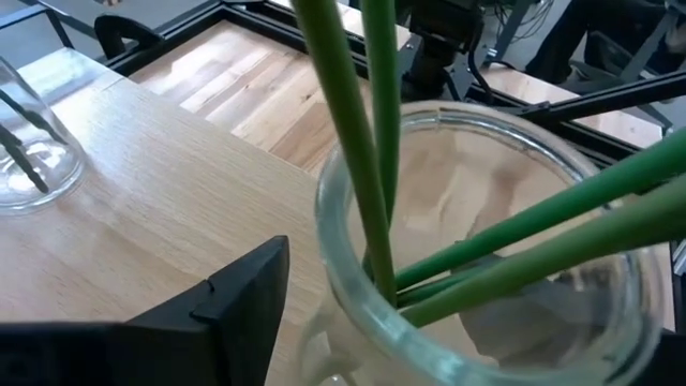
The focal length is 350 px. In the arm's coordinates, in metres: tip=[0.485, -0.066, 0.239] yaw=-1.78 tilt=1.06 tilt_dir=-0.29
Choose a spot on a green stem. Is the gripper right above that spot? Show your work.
Green stem: at (491, 240)
Spot straight below the gripper: (343, 338)
Error right in the picture ≈ 0.021 m
Error up in the picture ≈ -0.011 m, ignoring height (the point only appears above the landing spot because of the viewpoint)
Picture right, in the arm's axes = (cos(yaw), sin(yaw)) = (cos(-1.78), sin(-1.78)) = (-0.208, -0.978)
Picture up, in the arm's axes = (-sin(yaw), cos(yaw)) = (0.978, -0.208)
Move = error right × picture right + error up × picture up = 0.021 × (-0.208, -0.978) + (-0.011) × (0.978, -0.208) = (-0.015, -0.018) m
Target = tip + move = (0.485, -0.066) + (-0.015, -0.018) = (0.470, -0.084) m
Length of the move = √((-0.015)² + (-0.018)²) = 0.023 m
Lined up (within 0.02 m)? 0.023 ≥ 0.02, so no
